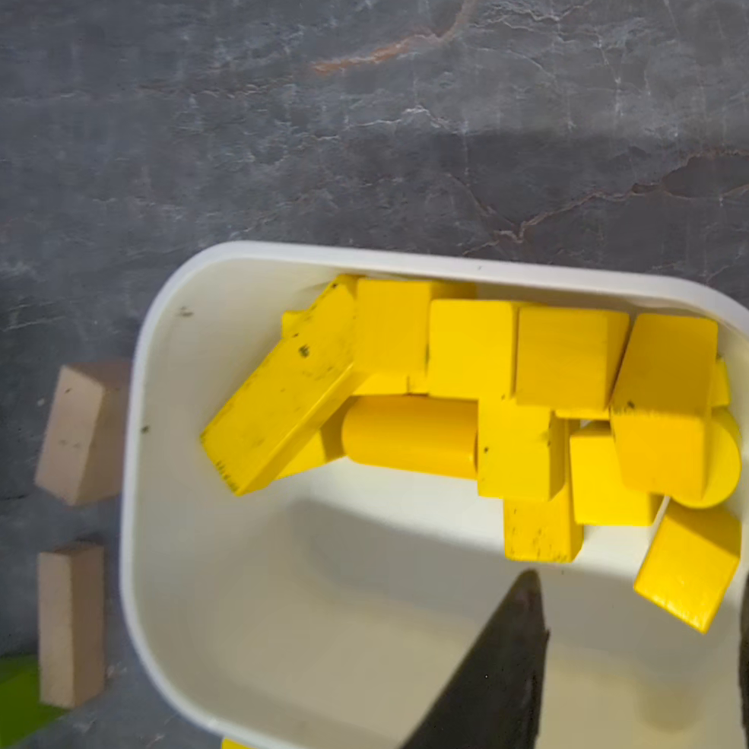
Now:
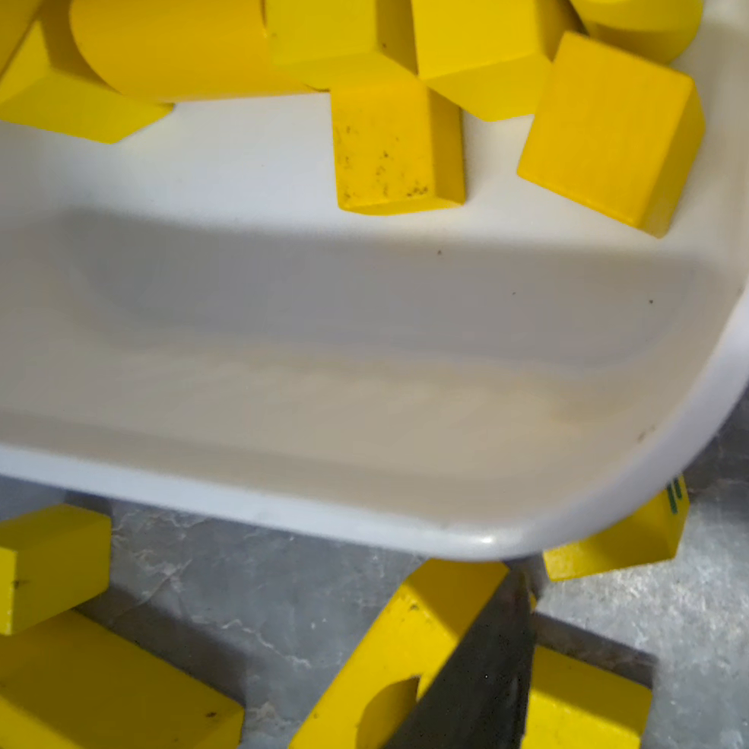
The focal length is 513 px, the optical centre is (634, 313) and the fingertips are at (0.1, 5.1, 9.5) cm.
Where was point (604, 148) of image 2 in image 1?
[687, 587]
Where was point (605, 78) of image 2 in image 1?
[689, 549]
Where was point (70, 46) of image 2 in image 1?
[338, 443]
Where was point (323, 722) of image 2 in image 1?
out of view
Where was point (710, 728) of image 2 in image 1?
out of view
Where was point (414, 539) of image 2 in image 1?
out of view
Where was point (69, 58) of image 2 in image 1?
[336, 450]
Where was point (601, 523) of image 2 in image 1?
out of view
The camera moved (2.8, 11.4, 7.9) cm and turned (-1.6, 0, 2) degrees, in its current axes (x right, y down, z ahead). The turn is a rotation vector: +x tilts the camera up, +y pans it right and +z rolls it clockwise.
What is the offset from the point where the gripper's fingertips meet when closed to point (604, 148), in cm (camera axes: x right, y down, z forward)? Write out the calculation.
Same point in image 1: (687, 587)
Lens distortion: small, but non-square pixels can throw off triangulation
Depth by eye ≈ 10.2 cm
Right of the camera ≈ -0.6 cm
Down from the camera ≈ -3.1 cm
Offset = (right, down, depth) - fingertips = (-0.6, -3.1, 10.2) - (0.1, 5.1, 9.5) = (-0.7, -8.2, 0.7) cm
Would closing now pinch that exact spot? no
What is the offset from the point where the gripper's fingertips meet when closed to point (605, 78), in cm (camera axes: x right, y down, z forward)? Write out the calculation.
Same point in image 1: (689, 549)
Lens distortion: small, but non-square pixels can throw off triangulation
Depth by eye ≈ 10.1 cm
Right of the camera ≈ -0.6 cm
Down from the camera ≈ -4.3 cm
Offset = (right, down, depth) - fingertips = (-0.6, -4.3, 10.1) - (0.1, 5.1, 9.5) = (-0.7, -9.4, 0.6) cm
Would closing now pinch that exact spot? no
